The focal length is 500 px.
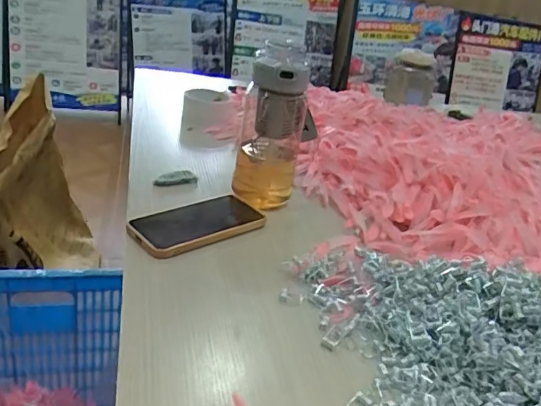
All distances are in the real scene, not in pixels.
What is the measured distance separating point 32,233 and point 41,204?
0.270ft

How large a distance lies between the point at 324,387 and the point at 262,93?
35.8 centimetres

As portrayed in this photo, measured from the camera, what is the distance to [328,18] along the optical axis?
8.881 ft

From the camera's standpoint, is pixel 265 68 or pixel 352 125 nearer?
pixel 265 68

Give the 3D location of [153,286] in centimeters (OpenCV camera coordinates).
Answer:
(-12.8, 9.1, 54.4)

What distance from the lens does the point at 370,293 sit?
1.653ft

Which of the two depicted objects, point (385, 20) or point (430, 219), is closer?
point (430, 219)

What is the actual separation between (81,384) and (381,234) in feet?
2.758

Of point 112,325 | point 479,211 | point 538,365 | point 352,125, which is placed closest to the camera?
point 538,365

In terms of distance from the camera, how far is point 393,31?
8.231ft

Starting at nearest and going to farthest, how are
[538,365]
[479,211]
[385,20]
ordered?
[538,365] → [479,211] → [385,20]

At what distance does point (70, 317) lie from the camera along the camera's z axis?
1.035 meters

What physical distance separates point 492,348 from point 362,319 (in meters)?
0.115

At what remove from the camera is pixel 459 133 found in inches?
39.62

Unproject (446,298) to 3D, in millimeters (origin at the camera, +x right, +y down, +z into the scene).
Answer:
(169, 92, 476)

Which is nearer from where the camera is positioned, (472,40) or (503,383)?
(503,383)

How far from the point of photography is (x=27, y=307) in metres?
0.985

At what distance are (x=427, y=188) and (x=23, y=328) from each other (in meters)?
0.842

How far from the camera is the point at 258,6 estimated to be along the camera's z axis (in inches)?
101.35

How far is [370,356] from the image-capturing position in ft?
1.453

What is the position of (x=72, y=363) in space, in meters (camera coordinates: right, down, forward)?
(-0.440, 0.358, 1.106)

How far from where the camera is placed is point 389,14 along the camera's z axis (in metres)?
2.469

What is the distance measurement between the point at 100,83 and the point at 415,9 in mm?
1693
